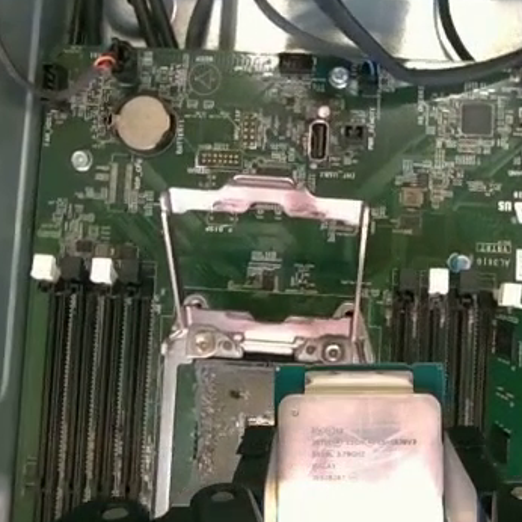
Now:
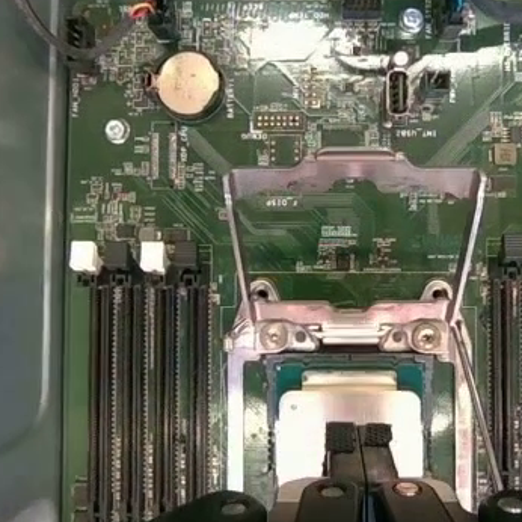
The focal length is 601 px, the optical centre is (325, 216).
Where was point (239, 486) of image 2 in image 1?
[165, 473]
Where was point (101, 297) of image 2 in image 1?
[58, 303]
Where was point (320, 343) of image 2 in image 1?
[243, 351]
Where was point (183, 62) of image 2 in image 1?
[140, 105]
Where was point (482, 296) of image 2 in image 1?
[386, 318]
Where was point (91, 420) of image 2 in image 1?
[43, 407]
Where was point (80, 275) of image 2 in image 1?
[40, 283]
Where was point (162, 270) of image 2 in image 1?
[109, 282]
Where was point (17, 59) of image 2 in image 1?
out of view
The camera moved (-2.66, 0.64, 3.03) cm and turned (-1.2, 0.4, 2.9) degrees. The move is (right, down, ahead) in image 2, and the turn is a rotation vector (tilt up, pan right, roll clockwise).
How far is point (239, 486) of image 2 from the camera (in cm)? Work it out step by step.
Match in image 1: (165, 473)
Lens distortion: small
Without the rotation = (165, 473) rotated by (1.2, -0.4, -2.9) degrees = (175, 466)
Disparity in x = 175 - 239 = -64 px
Pixels from centre = 175 - 325 = -150 px
Depth = (focal length · move right - pixels from centre · move ahead) / disparity = (601 · (-2.66) - (-150) · 3.03) / (-64) = (-1598.66 - (-454.5)) / (-64) = -1144.16 / (-64) = 17.9 cm
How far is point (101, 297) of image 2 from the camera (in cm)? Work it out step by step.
Match in image 1: (58, 303)
Lens distortion: small
Without the rotation = (58, 303) rotated by (1.2, -0.4, -2.9) degrees = (58, 304)
Disparity in x = 58 - 101 = -43 px
Pixels from centre = 58 - 325 = -267 px
Depth = (focal length · move right - pixels from centre · move ahead) / disparity = (601 · (-2.66) - (-267) · 3.03) / (-43) = (-1598.66 - (-809.01)) / (-43) = -789.65 / (-43) = 18.4 cm
